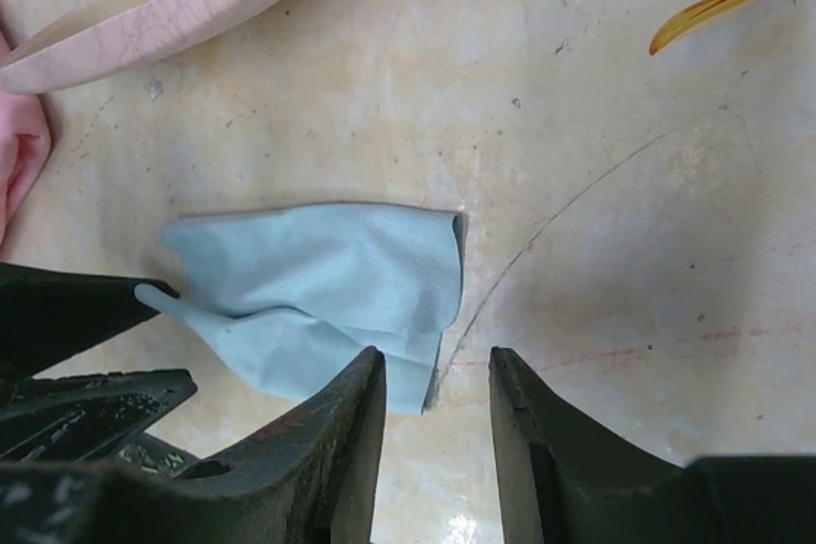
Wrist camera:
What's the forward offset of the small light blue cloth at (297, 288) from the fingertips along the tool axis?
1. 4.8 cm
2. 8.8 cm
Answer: 1
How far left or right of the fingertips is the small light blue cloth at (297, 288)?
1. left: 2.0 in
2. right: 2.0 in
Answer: 1
